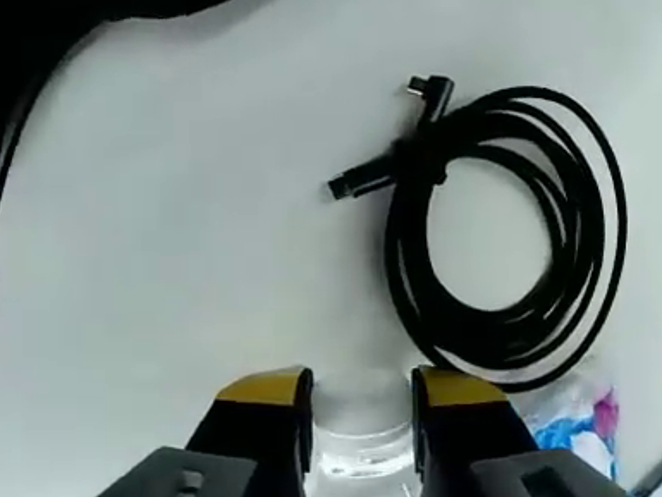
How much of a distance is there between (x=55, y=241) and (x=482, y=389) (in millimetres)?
188

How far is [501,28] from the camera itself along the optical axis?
0.15 m

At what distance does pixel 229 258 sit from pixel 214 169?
0.04 meters

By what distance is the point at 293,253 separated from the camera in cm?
14.5

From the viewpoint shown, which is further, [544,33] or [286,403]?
[544,33]

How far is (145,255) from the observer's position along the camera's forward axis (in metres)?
0.14

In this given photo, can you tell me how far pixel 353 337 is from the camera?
0.14 meters

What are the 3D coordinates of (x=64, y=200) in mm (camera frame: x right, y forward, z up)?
(-131, 142, 19)

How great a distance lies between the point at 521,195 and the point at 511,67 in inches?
2.64

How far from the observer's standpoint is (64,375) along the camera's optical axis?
0.14 m

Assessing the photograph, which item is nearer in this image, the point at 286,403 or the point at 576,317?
the point at 286,403

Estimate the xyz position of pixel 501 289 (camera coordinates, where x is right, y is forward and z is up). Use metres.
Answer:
(0.074, 0.146, -0.019)

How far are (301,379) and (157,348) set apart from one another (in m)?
0.08

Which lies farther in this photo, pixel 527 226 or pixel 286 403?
pixel 527 226

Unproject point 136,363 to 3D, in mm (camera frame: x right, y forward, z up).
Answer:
(-87, 141, -53)

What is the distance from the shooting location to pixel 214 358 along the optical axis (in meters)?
0.14

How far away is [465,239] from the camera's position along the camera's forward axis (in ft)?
0.48

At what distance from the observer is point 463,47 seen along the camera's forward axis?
15.1 cm

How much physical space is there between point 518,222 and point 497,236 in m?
0.01

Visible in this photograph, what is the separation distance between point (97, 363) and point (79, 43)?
0.17 m

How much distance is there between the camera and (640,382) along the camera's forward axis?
14.7 cm
